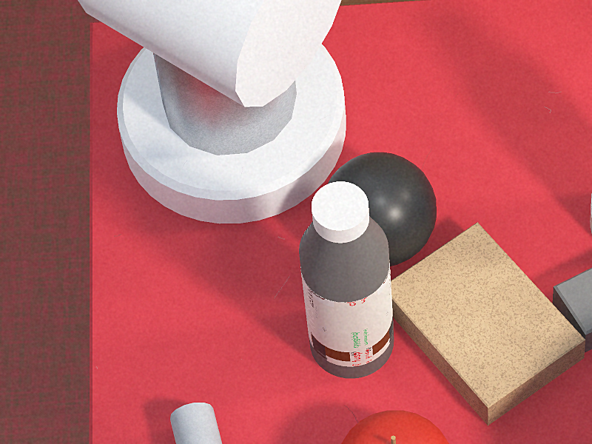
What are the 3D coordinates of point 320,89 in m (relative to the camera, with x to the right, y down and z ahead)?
(0.014, -0.078, 1.518)

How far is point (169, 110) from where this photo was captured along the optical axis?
1.490 metres

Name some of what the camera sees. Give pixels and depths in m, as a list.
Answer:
- bottle (346,283): 1.365 m

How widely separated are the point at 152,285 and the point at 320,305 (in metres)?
0.142

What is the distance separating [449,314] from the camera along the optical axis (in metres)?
1.448

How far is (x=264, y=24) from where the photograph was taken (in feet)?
4.471

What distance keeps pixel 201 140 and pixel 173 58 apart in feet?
0.334

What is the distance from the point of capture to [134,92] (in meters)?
1.524

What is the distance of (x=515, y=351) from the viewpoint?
1.433m

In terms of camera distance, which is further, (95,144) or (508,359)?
(95,144)

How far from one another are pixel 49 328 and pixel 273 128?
952mm

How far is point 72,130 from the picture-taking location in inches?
99.13

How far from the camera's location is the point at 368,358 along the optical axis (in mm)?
1441

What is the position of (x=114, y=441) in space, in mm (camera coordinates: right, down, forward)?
(-103, 124, 1446)

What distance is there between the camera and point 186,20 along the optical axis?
1368mm

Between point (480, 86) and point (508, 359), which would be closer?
point (508, 359)

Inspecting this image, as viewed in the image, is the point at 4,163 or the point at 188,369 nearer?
the point at 188,369

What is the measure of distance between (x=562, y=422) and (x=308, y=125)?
233mm
